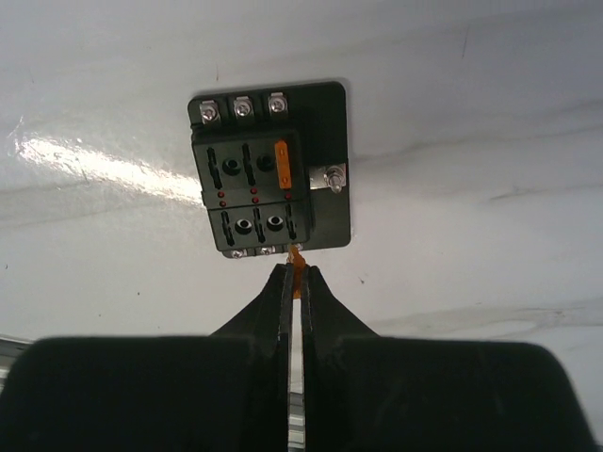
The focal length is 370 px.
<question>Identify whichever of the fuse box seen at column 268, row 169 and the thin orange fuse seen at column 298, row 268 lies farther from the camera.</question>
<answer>fuse box</answer>
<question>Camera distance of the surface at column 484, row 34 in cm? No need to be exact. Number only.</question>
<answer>16</answer>
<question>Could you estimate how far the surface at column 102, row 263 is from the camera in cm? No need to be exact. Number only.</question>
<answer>21</answer>
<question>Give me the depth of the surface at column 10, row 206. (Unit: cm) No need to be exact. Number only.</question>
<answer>19</answer>
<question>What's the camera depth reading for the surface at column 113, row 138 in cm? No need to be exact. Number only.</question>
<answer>17</answer>
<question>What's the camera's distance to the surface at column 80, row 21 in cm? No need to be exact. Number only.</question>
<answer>15</answer>
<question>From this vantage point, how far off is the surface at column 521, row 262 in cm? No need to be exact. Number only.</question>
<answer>22</answer>
